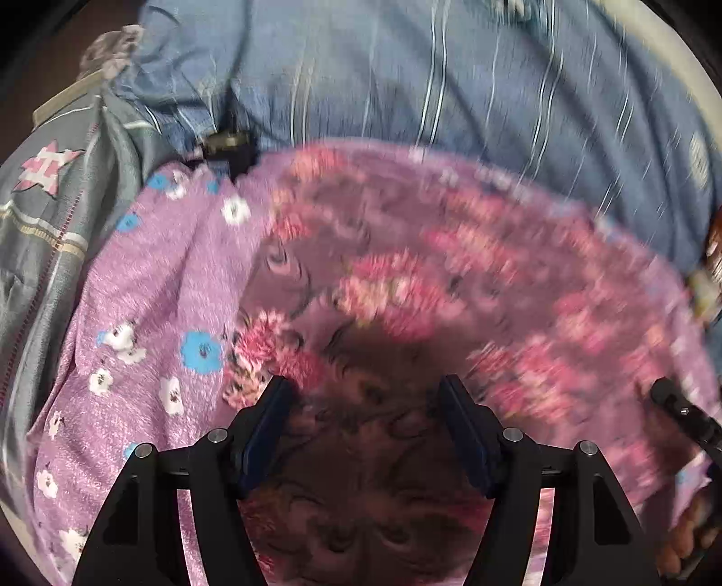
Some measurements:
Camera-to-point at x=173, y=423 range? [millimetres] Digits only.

110

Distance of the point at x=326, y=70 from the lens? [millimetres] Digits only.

173

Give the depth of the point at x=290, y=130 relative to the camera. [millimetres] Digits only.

204

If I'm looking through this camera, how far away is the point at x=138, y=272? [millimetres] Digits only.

150

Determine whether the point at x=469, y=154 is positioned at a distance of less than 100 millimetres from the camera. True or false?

false

